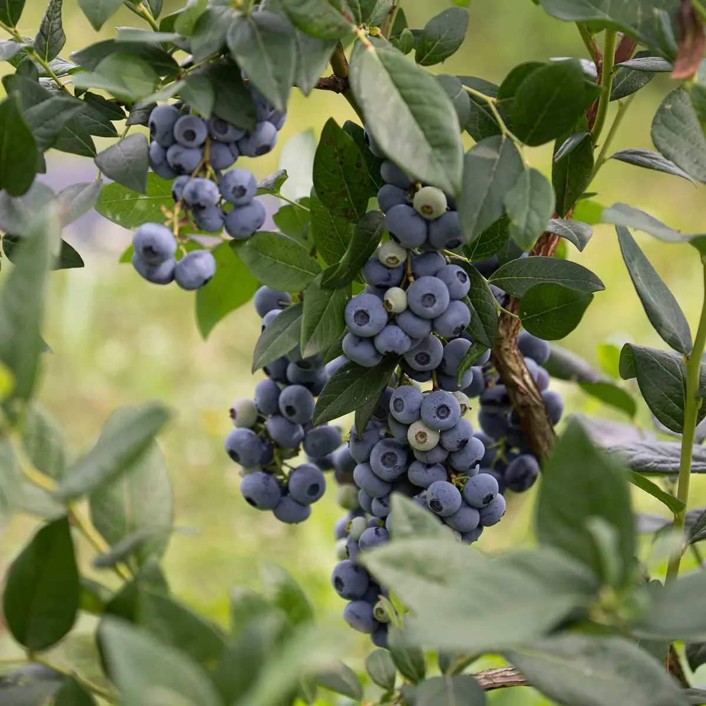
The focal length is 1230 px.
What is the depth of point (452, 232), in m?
0.45
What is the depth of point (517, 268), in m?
0.49
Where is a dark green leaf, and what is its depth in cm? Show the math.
Pixel: (595, 502)
Edges: (567, 427), (616, 586)
Apparent size = √((616 − 567)² + (586 − 427)²) = 166 px
Actual size ≈ 4.8 cm
Distance = focal length × actual size / apparent size = 1230 × 4.8 / 166 = 35.6 cm
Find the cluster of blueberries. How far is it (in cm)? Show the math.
Pixel: (282, 428)
Edges: (280, 293), (285, 522)
Apparent size = √((285 − 280)² + (522 − 293)²) = 229 px
Actual size ≈ 10.5 cm
Distance = focal length × actual size / apparent size = 1230 × 10.5 / 229 = 56.4 cm
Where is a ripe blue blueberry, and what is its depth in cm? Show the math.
Pixel: (154, 243)
Edges: (135, 234), (174, 253)
Apparent size = √((174 − 135)² + (253 − 234)²) = 43 px
Actual size ≈ 1.5 cm
Distance = focal length × actual size / apparent size = 1230 × 1.5 / 43 = 42.9 cm
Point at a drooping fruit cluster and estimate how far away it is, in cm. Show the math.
Pixel: (201, 190)
Edges: (166, 283), (252, 91)
Apparent size = √((252 − 166)² + (283 − 91)²) = 210 px
Actual size ≈ 7.6 cm
Distance = focal length × actual size / apparent size = 1230 × 7.6 / 210 = 44.5 cm
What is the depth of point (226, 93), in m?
0.43
